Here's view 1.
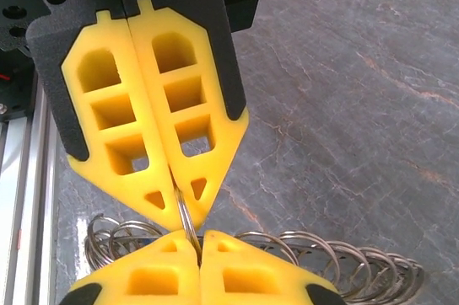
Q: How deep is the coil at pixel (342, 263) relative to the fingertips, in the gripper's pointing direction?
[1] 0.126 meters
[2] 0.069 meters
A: 1
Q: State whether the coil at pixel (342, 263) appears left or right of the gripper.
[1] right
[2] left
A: 1
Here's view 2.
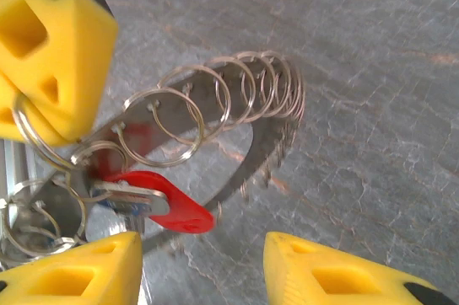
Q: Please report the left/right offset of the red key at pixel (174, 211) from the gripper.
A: Left: 0.010 meters.
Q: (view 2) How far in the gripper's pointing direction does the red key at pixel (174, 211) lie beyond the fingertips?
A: 0.022 meters.
